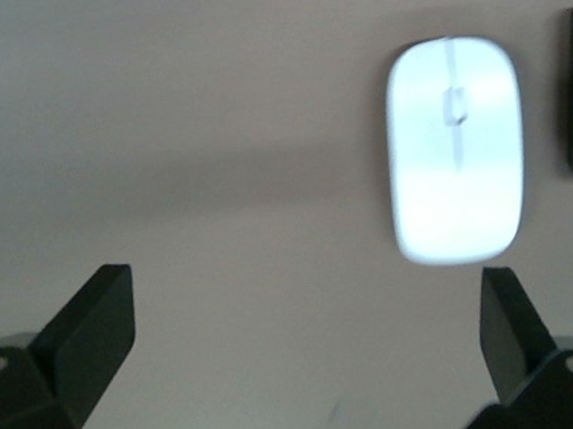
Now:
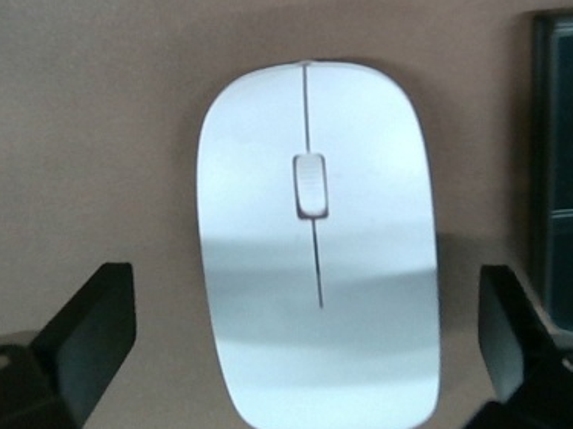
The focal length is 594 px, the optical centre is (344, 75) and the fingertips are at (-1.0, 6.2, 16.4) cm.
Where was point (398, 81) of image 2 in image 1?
[498, 48]
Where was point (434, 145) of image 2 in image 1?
[518, 86]
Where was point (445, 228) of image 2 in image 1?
[523, 137]
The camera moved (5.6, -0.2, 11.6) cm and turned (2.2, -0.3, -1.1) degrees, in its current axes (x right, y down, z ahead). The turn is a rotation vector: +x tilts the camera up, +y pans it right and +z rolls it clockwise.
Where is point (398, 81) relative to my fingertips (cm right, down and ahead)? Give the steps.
Same point in image 1: (498, 48)
Lens distortion: small
Corrected for the turn = (498, 48) rotated by (-2.2, 0.3, 1.1) degrees = (501, 74)
Disparity in x = 501 - 398 = 103 px
Pixels from centre = 501 - 344 = 157 px
Depth = (focal length × move right - pixels from centre × move ahead) / disparity = (594 × 5.6 - 157 × 11.6) / 103 = (3326.4 - 1821.2) / 103 = 1505.2 / 103 = 14.6 cm
Right of the camera = (x - centre x) × depth / focal length = (398 - 344) × 14.6 / 594 = 1.3 cm
Down from the camera = (y - centre y) × depth / focal length = (81 - 75) × 14.6 / 594 = 0.1 cm
From the fingertips = (right, down, depth) - fingertips = (1.3, 0.1, 14.6) - (-1.0, 6.2, 16.4) = (2.3, -6.1, -1.8) cm
Is that point where the fingertips would close? no
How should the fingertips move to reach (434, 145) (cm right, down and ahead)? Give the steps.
Same point in image 1: (518, 86)
Lens distortion: small
Corrected for the turn = (518, 86) rotated by (-2.2, 0.3, 1.1) degrees = (521, 112)
Disparity in x = 521 - 434 = 87 px
Pixels from centre = 521 - 344 = 177 px
Depth = (focal length × move right - pixels from centre × move ahead) / disparity = (594 × 5.6 - 177 × 11.6) / 87 = (3326.4 - 2053.2) / 87 = 1273.2 / 87 = 14.6 cm
Right of the camera = (x - centre x) × depth / focal length = (434 - 344) × 14.6 / 594 = 2.2 cm
Down from the camera = (y - centre y) × depth / focal length = (145 - 75) × 14.6 / 594 = 1.7 cm
From the fingertips = (right, down, depth) - fingertips = (2.2, 1.7, 14.6) - (-1.0, 6.2, 16.4) = (3.2, -4.5, -1.8) cm
Is that point where the fingertips would close? no
